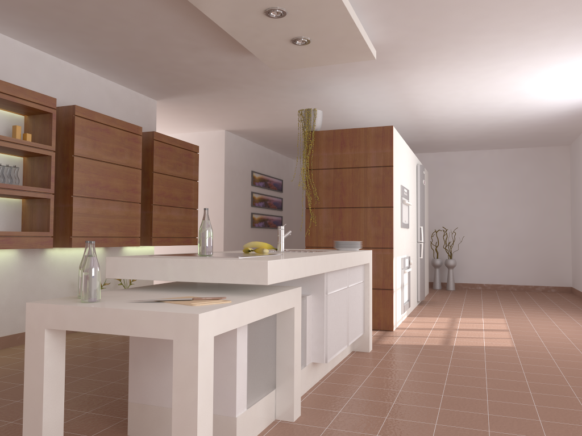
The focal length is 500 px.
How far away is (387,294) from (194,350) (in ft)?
11.5

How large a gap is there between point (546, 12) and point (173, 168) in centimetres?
382

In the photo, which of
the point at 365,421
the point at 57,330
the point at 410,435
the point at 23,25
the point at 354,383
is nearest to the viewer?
the point at 57,330

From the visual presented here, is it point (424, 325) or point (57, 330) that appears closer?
point (57, 330)

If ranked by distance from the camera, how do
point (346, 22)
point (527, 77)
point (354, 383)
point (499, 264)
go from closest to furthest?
1. point (354, 383)
2. point (346, 22)
3. point (527, 77)
4. point (499, 264)

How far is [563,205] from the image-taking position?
28.2ft

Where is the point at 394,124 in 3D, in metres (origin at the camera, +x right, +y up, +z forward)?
(1.45, 1.32, 7.05)

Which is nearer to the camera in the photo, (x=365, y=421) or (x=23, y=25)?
(x=365, y=421)

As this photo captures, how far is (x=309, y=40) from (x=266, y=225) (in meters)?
5.45

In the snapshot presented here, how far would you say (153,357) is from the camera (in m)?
2.23

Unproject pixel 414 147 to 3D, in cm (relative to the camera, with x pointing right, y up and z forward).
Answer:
(217, 124, 883)

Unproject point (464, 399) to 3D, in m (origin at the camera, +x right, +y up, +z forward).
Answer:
(0.96, -1.01, 2.79)

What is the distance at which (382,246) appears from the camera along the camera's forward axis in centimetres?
492

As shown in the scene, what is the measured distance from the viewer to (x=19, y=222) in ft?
13.3

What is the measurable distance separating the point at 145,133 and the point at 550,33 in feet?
12.6

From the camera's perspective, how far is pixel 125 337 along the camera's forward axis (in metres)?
4.47

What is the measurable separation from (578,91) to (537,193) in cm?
360

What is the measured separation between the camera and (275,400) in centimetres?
247

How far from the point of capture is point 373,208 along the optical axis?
4.96m

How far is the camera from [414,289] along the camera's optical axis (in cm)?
642

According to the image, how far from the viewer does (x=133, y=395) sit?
2.26 meters

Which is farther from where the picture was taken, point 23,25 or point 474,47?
point 474,47

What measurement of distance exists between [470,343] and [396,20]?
8.88 ft
